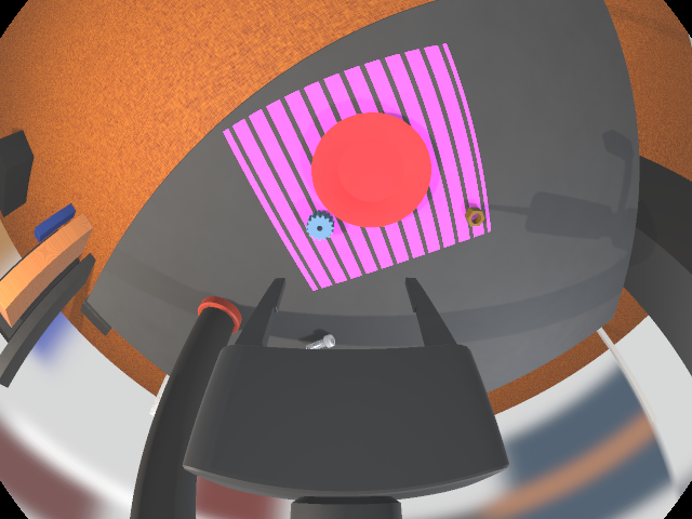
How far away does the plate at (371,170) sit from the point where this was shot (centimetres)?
about 31.2 centimetres
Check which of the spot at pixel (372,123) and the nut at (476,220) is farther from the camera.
the nut at (476,220)
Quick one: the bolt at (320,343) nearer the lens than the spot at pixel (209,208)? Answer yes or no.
no
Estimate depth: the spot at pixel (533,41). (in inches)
about 7.6 inches
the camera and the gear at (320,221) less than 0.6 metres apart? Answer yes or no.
yes
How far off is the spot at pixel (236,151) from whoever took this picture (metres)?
about 0.298 metres
